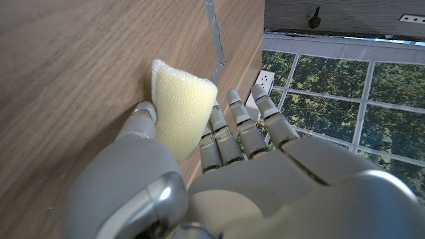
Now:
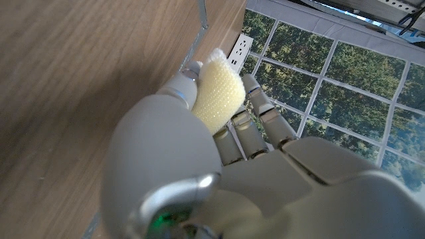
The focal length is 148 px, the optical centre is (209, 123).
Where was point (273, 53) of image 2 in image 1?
[299, 84]
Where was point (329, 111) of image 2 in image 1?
[388, 140]
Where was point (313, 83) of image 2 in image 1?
[355, 108]
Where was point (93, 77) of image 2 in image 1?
[112, 104]
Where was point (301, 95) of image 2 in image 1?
[343, 124]
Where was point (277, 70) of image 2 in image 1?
[307, 99]
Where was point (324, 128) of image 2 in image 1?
[387, 162]
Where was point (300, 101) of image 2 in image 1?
[343, 130]
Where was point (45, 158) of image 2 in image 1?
[56, 185]
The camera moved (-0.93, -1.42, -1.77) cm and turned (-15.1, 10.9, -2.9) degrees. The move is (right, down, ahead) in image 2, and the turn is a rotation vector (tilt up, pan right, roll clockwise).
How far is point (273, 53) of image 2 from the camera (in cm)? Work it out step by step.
Match in image 1: (299, 84)
Lens distortion: small, but non-square pixels can throw off triangulation
Estimated depth ≈ 51.2 cm
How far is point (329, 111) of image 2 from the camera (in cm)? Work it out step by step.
Match in image 1: (388, 140)
Lens distortion: small
Corrected for the turn = (388, 140) rotated by (15.1, -10.9, 2.9) degrees = (331, 108)
Disparity in y = 108 − 111 = -3 px, too small to triangulate
Estimated depth ≈ 44.2 cm
